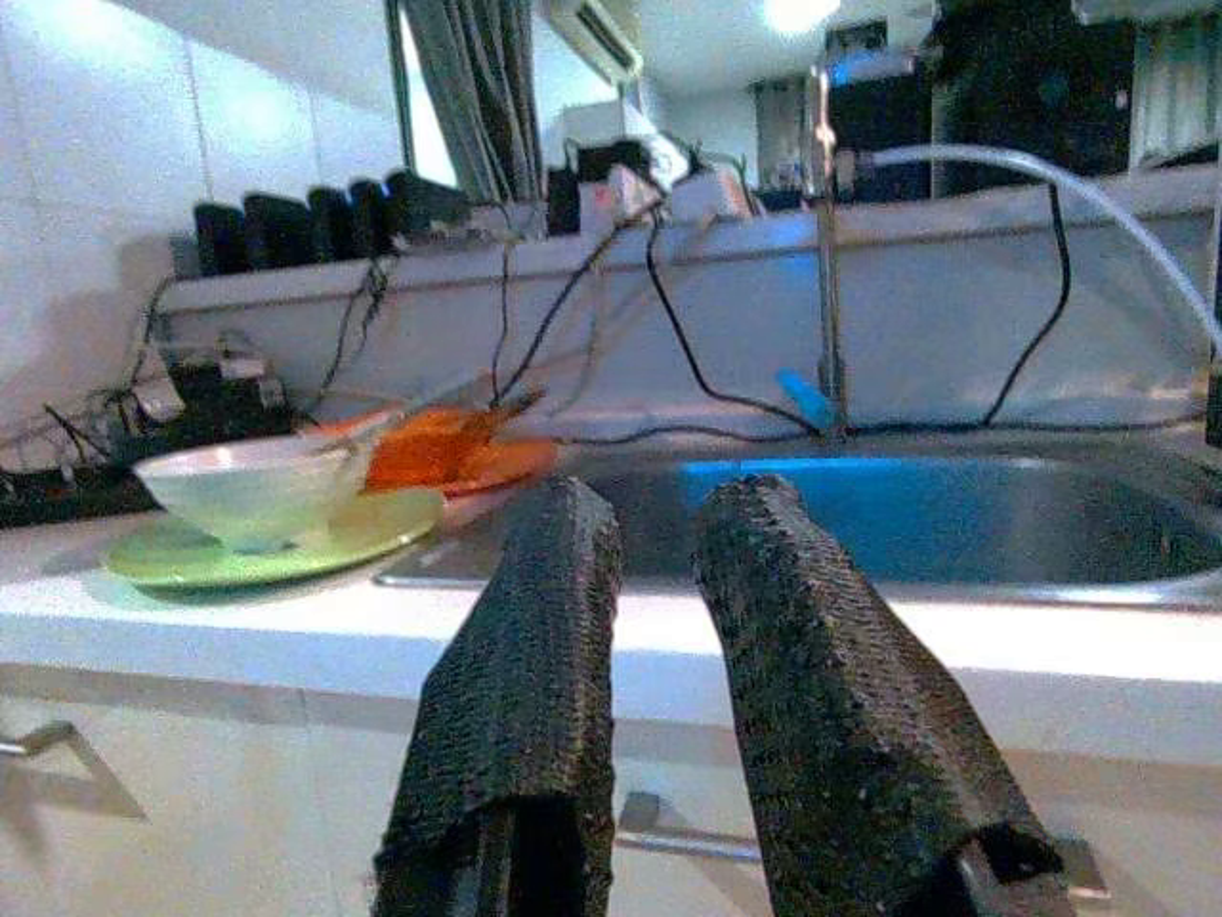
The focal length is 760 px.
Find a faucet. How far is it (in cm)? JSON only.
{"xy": [821, 176], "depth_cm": 57.6}
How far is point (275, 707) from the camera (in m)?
0.421
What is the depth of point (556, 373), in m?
0.917
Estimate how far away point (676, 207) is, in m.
0.801
